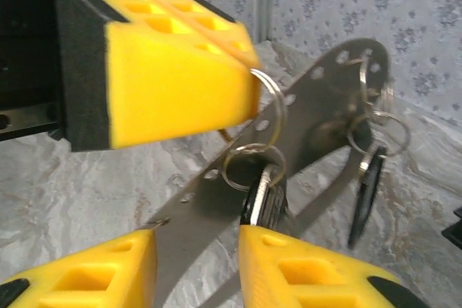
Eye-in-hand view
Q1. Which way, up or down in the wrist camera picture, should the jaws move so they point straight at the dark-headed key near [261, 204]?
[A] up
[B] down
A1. A

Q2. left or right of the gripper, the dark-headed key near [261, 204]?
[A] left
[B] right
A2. B

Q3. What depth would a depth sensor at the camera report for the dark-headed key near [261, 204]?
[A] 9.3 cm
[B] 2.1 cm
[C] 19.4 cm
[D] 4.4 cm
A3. A

